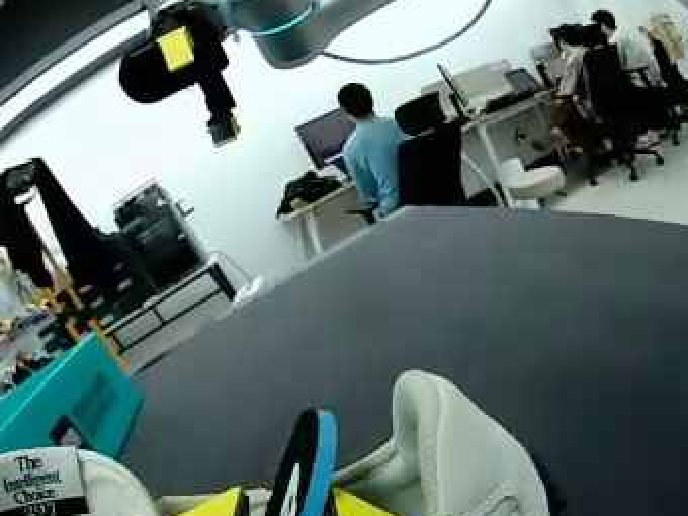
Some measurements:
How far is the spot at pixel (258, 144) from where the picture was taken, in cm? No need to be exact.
302 cm

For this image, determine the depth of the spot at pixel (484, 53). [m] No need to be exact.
3.47 m

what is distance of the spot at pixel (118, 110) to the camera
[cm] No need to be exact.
275 cm

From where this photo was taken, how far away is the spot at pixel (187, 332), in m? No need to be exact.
3.01 m

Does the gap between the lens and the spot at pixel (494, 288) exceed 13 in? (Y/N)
Y

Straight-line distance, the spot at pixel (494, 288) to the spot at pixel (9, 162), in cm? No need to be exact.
357 cm

